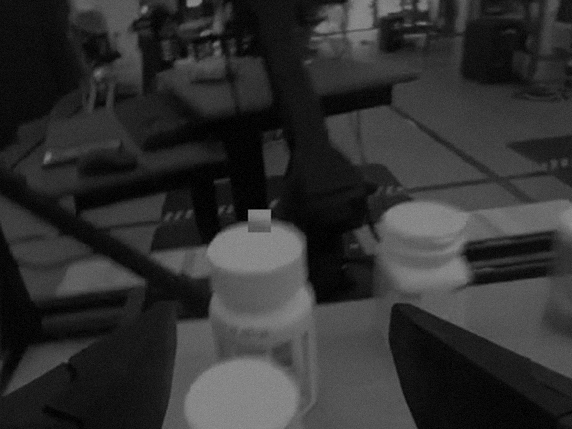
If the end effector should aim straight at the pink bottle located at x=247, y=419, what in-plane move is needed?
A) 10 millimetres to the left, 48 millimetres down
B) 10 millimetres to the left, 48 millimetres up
A)
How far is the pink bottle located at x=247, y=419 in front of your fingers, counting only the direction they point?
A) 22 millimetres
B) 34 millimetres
A)
